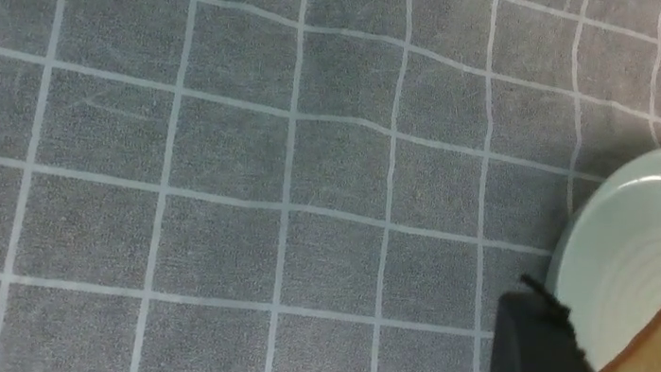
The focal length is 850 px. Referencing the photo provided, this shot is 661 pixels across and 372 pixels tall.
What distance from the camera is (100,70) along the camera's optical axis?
31.5 cm

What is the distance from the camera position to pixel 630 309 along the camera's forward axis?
1.343 ft

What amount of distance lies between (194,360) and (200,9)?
0.444ft

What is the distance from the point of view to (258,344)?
32.6cm

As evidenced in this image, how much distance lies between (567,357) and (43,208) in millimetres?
240

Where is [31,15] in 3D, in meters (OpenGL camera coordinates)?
(-0.109, 0.062, -0.306)

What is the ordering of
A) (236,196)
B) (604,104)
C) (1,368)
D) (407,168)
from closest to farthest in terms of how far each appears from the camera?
1. (1,368)
2. (236,196)
3. (407,168)
4. (604,104)

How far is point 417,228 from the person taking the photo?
367mm

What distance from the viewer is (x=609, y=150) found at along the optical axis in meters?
0.42

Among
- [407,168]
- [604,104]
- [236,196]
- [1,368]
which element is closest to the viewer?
[1,368]

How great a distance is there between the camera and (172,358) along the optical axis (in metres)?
0.31

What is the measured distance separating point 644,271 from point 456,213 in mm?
105

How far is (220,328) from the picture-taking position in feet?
1.05

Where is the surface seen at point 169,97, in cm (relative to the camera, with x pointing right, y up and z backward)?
(-6.2, 3.4, -32.5)

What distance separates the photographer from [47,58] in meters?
0.31

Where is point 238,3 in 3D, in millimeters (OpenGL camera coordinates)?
(-37, 75, -343)

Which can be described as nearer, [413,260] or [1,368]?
[1,368]

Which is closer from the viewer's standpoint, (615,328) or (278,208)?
(278,208)

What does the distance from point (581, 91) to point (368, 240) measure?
14.2cm

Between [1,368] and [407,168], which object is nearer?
[1,368]

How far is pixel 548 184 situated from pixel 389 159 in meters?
0.09

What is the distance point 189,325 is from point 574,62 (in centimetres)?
22.8

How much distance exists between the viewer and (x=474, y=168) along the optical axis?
384mm
